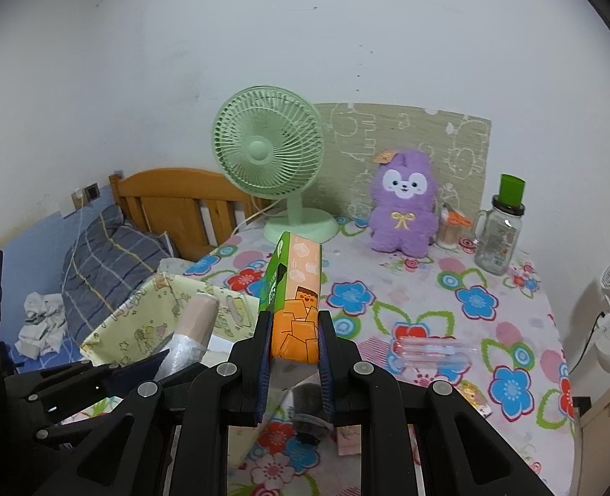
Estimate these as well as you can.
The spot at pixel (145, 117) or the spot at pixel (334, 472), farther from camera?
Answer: The spot at pixel (145, 117).
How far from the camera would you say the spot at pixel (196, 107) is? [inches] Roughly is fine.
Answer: Approximately 27 in.
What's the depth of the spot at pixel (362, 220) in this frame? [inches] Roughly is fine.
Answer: Approximately 25 in.
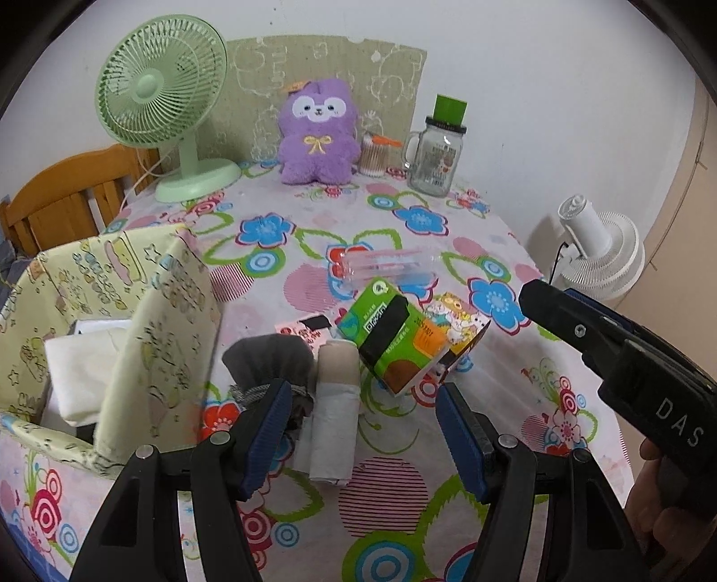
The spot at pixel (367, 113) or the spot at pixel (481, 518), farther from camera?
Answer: The spot at pixel (367, 113).
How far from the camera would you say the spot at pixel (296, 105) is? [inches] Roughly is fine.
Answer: Approximately 14 in.
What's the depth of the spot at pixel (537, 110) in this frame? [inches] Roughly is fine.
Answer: Approximately 16 in.
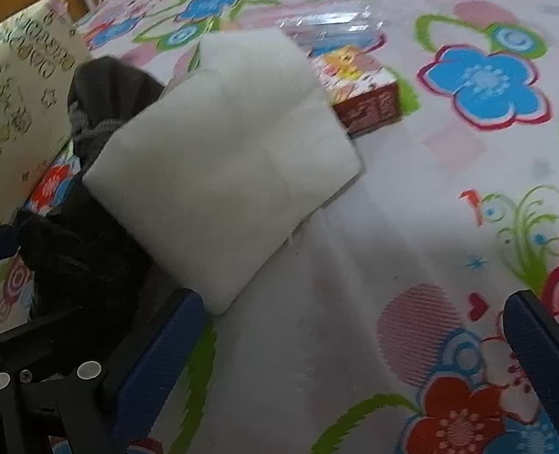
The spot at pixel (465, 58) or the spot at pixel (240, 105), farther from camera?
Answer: The spot at pixel (465, 58).
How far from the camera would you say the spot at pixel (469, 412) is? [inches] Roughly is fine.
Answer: Approximately 4 in.
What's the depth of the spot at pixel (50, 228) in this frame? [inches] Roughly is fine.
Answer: Approximately 5 in.
